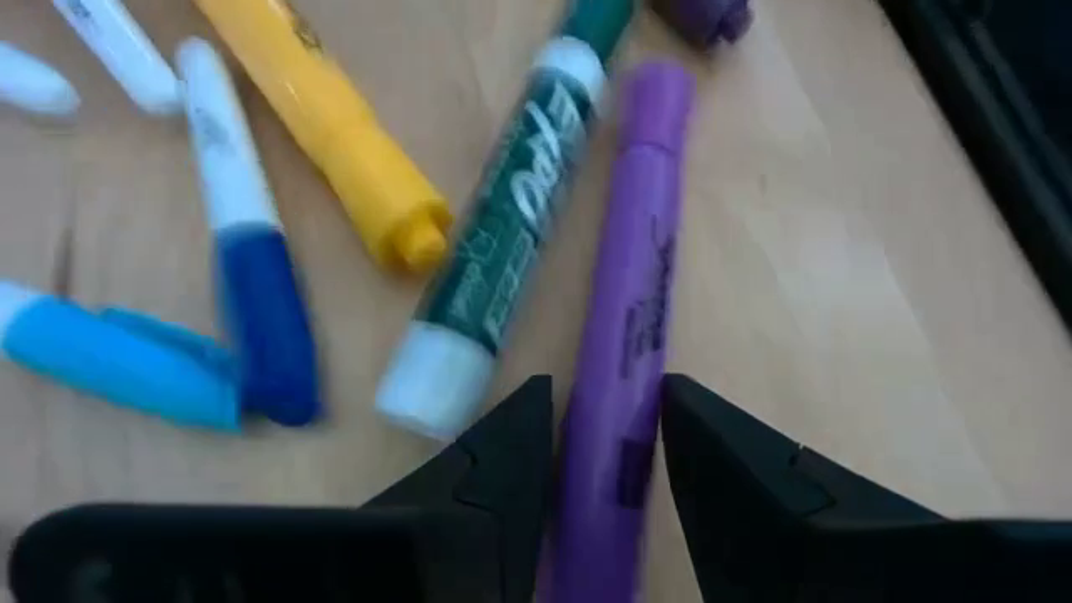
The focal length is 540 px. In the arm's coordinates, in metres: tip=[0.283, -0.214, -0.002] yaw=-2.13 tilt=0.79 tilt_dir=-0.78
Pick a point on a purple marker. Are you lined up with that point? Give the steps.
Purple marker: at (633, 235)
Spot straight below the gripper: (591, 401)
Gap right in the picture ≈ 0.004 m
Gap up in the picture ≈ 0.029 m
Picture right, in the arm's axes = (cos(yaw), sin(yaw)) = (cos(-2.13), sin(-2.13)) = (-0.531, -0.848)
Picture up, in the arm's axes = (-sin(yaw), cos(yaw)) = (0.848, -0.531)
Move = gap right * picture right + gap up * picture up = 0.004 * (-0.531, -0.848) + 0.029 * (0.848, -0.531) = (0.022, -0.019) m
Goal = tip + move = (0.283, -0.214) + (0.022, -0.019) = (0.305, -0.233) m
Distance to move = sqrt(0.022^2 + (-0.019)^2) = 0.029 m
Lined up (within 0.02 m)? 0.029 >= 0.02, so no
